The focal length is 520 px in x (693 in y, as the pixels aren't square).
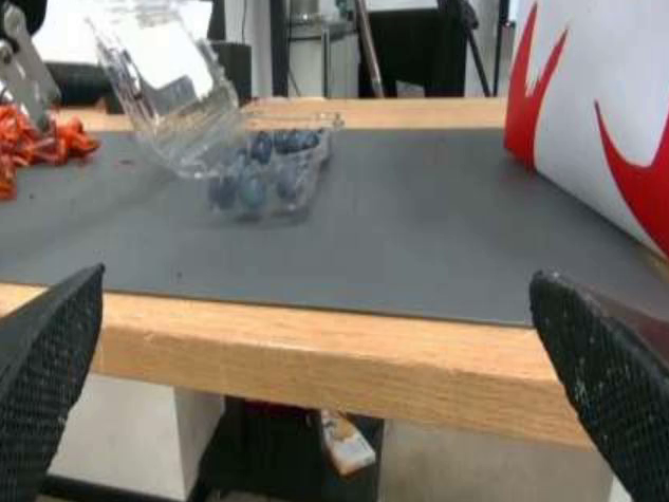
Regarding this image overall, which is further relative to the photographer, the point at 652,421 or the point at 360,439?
the point at 360,439

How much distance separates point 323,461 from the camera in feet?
4.122

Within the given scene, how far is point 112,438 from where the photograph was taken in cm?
115.0

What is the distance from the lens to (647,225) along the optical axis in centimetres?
28.9

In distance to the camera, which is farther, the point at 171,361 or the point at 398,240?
the point at 398,240

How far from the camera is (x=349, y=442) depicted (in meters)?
1.255

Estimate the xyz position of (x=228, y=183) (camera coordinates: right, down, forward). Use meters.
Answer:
(-0.073, -0.035, 0.346)

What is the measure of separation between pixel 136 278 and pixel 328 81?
173.5 centimetres

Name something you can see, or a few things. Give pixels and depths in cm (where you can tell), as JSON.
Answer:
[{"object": "counter", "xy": [355, 357], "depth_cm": 21.1}, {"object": "lid", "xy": [159, 69]}, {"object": "berry box", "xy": [267, 167]}]

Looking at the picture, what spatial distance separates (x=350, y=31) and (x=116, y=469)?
1.785m

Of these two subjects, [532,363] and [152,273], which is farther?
[152,273]

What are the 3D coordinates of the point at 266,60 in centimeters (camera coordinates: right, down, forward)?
(-20.2, -42.1, 150.7)

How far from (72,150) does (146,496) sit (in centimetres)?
85.7

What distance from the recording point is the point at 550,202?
0.379 meters

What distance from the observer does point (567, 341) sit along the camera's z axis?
0.113 m

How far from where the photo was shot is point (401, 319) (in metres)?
0.236

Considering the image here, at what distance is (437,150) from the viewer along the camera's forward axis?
1.711ft

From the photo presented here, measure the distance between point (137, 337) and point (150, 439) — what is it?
39.49 inches
